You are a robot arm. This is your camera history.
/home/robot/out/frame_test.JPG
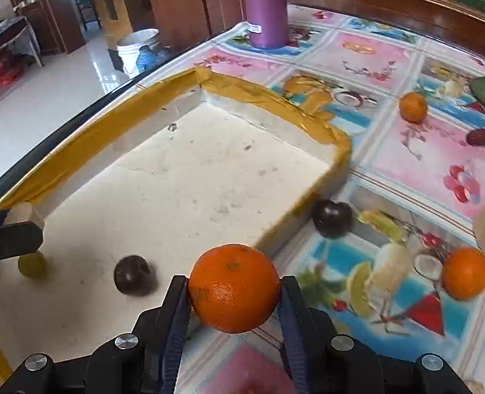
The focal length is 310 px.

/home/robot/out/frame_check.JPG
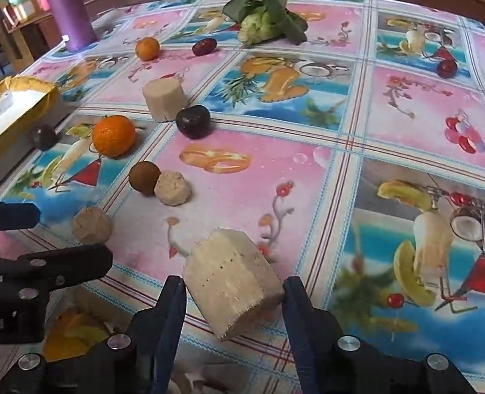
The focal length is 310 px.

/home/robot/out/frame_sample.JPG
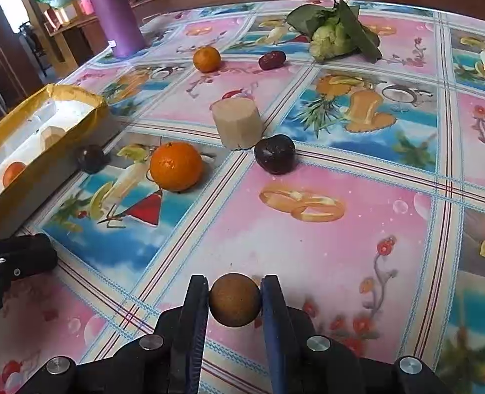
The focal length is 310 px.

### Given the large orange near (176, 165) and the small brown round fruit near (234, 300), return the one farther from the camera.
The large orange.

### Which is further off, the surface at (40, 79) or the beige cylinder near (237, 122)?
The surface at (40, 79).

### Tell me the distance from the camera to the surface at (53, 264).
18.3 centimeters.

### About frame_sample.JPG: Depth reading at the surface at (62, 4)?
142.4 centimeters.

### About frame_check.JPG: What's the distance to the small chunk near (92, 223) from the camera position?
17.1 centimeters.

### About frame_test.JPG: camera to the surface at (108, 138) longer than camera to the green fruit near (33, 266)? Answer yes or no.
Yes.

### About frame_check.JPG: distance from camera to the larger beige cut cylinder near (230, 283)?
10.2 centimeters.

